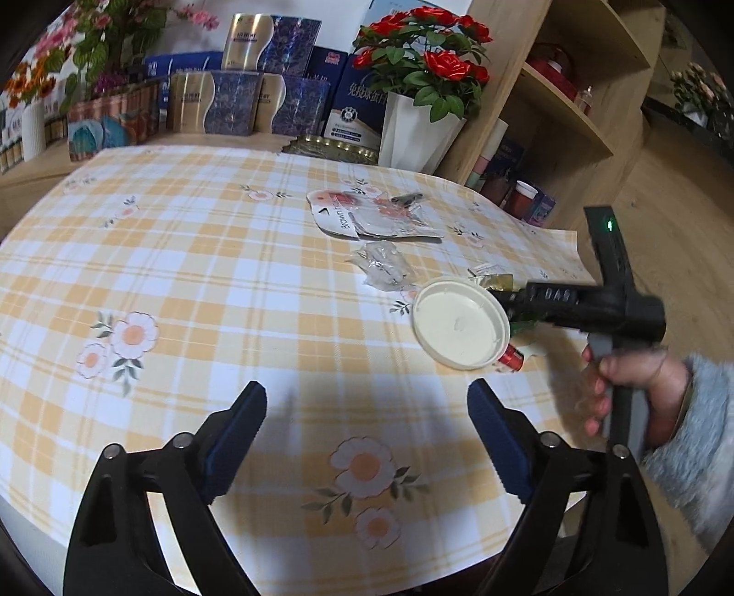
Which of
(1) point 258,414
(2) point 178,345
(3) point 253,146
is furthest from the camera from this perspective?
(3) point 253,146

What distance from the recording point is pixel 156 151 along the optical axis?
1.080ft

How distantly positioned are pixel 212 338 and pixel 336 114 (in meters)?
0.699

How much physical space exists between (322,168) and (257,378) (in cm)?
37.2

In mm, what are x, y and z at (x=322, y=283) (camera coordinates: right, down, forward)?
(-36, -18, 235)

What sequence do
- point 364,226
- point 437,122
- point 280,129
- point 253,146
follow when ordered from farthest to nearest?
point 280,129 → point 253,146 → point 437,122 → point 364,226

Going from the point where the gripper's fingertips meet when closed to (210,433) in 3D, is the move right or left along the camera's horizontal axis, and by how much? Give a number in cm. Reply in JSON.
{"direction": "left", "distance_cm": 4.7}

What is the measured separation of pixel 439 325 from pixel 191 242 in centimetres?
23.5

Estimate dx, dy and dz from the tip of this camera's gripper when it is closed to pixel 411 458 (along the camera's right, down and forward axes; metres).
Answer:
(0.029, 0.060, 0.024)

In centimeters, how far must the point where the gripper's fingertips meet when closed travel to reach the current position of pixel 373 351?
7.3

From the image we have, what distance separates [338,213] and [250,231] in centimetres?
10.9

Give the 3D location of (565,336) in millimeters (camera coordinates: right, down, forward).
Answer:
(277, 44, 316)

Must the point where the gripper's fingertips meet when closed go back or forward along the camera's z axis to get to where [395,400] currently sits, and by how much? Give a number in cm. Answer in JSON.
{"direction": "forward", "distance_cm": 5.0}

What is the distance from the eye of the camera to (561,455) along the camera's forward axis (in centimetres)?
5.6

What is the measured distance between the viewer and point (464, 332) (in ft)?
0.774

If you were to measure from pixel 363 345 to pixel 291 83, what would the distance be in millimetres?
651

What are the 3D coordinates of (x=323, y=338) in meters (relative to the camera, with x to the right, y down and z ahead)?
(-0.030, 0.024, 0.197)

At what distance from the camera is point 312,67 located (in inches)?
20.13

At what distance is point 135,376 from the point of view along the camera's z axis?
0.415 feet

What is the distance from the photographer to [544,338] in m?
0.292

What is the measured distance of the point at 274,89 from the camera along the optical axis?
50.4 centimetres

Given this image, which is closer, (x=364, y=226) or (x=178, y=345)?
(x=178, y=345)

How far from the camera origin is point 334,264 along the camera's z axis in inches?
10.15

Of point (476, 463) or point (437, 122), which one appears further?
point (437, 122)

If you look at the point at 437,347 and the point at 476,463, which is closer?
the point at 476,463

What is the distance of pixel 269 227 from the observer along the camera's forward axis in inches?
10.53

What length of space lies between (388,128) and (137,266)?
0.526 meters
